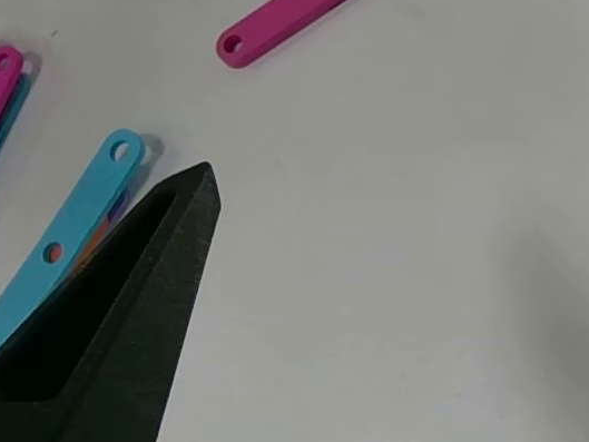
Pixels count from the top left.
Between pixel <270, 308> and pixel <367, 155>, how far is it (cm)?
It comes to 7.1 centimeters.
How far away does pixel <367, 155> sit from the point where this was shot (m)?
Somewhere near 0.289 meters.
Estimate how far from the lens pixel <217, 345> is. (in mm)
Its depth is about 291 millimeters.
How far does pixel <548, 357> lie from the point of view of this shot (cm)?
It's roughly 23.6 centimeters from the lens.
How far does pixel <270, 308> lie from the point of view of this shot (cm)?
It's 28.7 centimeters away.
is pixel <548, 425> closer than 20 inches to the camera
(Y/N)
Y
